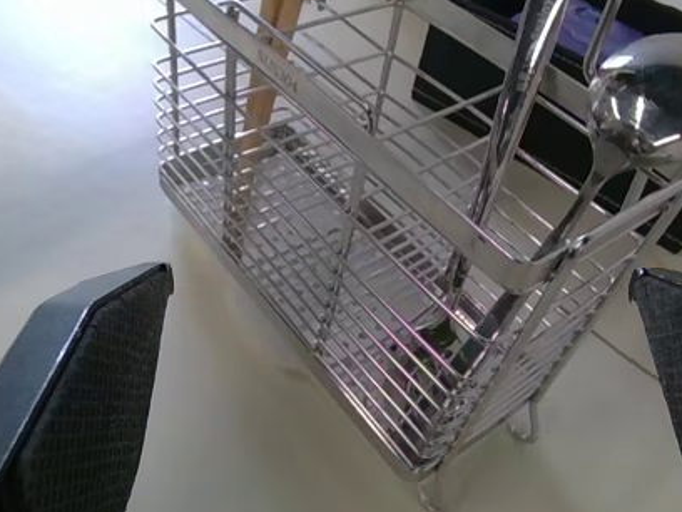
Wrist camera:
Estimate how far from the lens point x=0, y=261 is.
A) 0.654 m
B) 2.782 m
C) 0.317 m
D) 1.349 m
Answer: C) 0.317 m
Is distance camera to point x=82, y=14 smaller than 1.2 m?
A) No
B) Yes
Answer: B) Yes
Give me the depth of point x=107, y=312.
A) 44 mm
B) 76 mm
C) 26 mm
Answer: B) 76 mm
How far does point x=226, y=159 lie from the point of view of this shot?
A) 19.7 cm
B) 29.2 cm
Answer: B) 29.2 cm
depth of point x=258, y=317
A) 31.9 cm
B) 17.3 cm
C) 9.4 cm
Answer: A) 31.9 cm
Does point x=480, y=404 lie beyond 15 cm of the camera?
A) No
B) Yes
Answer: B) Yes
